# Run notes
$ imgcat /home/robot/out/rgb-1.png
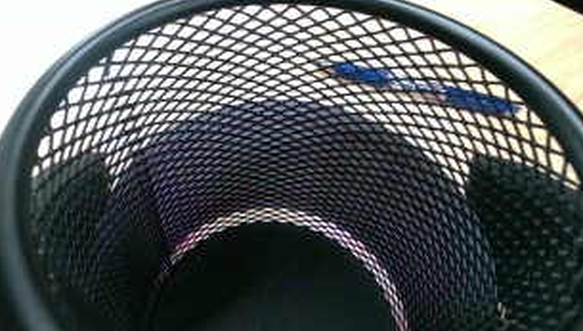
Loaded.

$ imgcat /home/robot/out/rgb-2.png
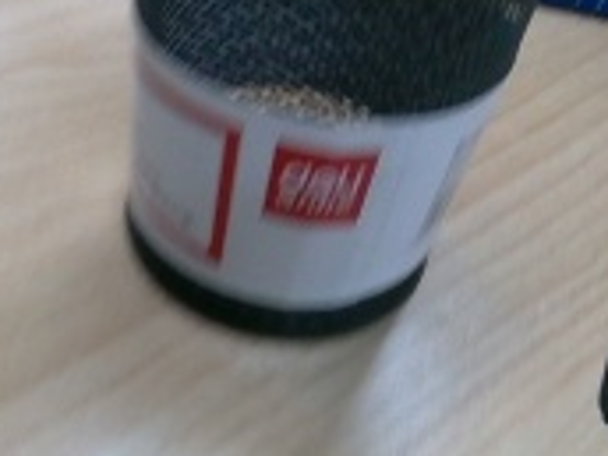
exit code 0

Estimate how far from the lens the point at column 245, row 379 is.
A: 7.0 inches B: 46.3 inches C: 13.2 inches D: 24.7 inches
A
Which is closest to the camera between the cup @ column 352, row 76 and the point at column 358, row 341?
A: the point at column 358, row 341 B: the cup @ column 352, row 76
B
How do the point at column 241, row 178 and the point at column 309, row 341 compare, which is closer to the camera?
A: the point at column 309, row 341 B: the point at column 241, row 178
B
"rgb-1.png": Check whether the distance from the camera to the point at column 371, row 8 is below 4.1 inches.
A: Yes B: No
A
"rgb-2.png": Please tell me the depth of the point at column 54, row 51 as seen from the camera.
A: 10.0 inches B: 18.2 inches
A
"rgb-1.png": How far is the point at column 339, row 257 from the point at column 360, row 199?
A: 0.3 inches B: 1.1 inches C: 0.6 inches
B
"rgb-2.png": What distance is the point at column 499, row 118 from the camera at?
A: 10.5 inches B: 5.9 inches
A
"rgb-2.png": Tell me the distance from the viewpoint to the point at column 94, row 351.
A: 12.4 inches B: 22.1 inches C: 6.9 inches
C
